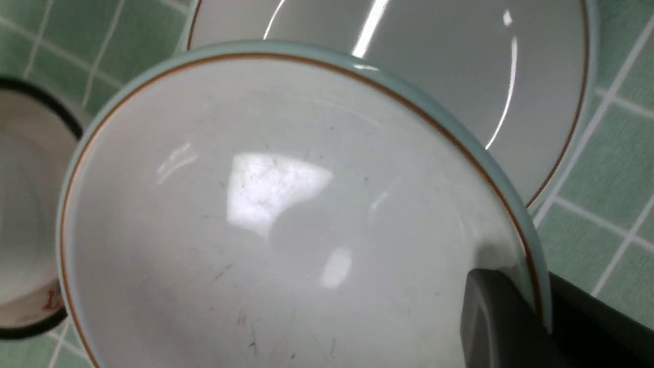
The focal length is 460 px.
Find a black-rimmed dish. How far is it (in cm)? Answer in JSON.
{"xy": [20, 205], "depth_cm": 17.6}
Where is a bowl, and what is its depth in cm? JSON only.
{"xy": [286, 214], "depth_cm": 12.6}
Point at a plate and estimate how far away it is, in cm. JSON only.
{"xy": [434, 66], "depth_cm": 20.0}
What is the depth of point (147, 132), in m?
0.116
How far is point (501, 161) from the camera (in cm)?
20.0
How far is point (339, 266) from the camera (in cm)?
12.8
